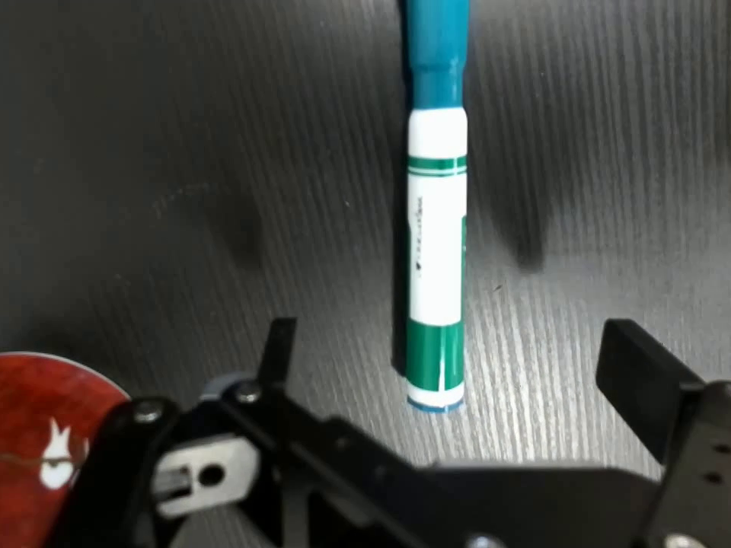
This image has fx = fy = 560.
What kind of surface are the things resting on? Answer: A dark, wood-grain surface
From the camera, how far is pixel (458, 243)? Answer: 172 millimeters
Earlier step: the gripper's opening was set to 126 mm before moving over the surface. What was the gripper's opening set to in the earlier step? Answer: 126 mm
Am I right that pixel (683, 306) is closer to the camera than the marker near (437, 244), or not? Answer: no
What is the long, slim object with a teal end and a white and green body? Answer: It is a marker with its cap on.
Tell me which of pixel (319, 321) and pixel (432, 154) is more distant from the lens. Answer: pixel (319, 321)
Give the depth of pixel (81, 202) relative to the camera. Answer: 176 millimeters
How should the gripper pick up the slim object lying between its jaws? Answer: Line the jaws up on either side of its body and close them gently so it doesn't roll or slip.
